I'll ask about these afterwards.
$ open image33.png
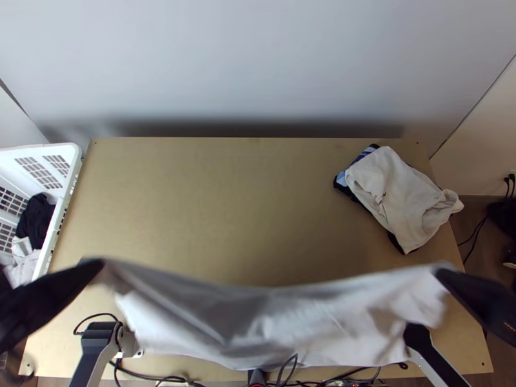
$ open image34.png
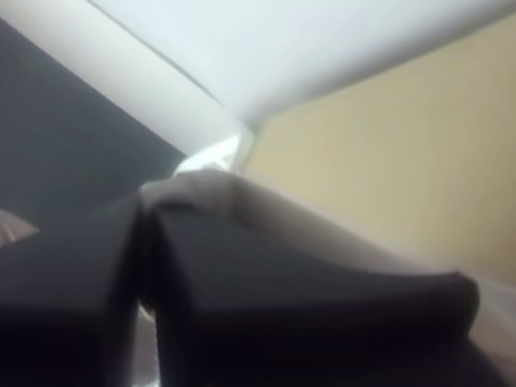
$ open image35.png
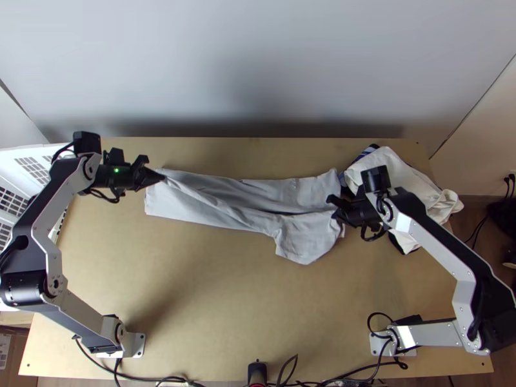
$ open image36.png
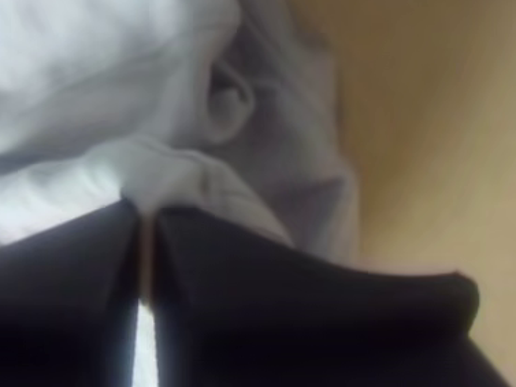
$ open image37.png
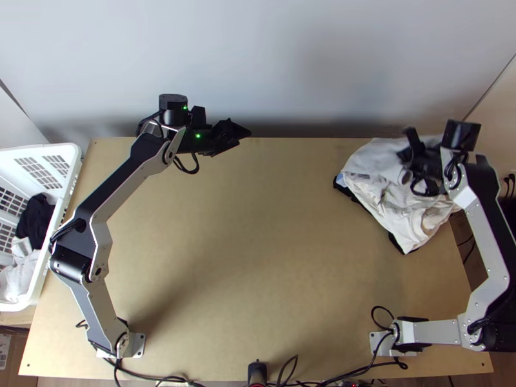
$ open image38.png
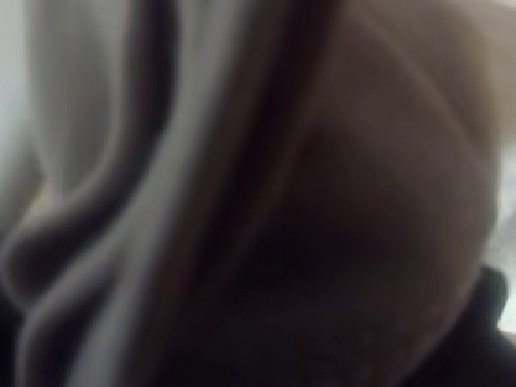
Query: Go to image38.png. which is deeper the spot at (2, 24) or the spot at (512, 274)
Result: The spot at (2, 24)
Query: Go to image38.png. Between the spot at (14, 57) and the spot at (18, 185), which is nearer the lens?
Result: The spot at (14, 57)
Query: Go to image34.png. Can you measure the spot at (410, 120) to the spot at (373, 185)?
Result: Approximately 12.7 centimeters
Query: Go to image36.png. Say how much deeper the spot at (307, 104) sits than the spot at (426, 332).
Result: Approximately 10.3 centimeters
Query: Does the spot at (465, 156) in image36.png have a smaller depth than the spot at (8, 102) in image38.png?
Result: Yes
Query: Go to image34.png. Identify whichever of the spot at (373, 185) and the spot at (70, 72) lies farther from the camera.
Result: The spot at (70, 72)
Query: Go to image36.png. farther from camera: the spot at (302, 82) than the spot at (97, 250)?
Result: Yes
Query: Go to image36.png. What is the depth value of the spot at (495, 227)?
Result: Approximately 16.4 centimeters
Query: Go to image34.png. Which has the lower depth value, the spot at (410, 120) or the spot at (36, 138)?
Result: The spot at (410, 120)
